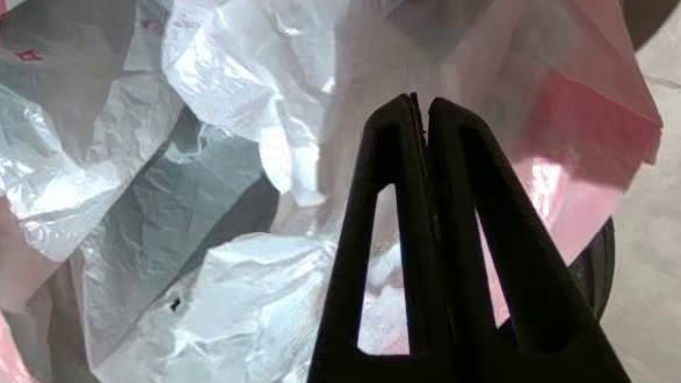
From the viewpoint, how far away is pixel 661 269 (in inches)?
20.99

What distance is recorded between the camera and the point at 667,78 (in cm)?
44.2

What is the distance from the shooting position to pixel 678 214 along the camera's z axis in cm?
49.9

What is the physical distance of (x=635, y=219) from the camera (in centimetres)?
52.0

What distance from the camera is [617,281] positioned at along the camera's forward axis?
56.3 centimetres
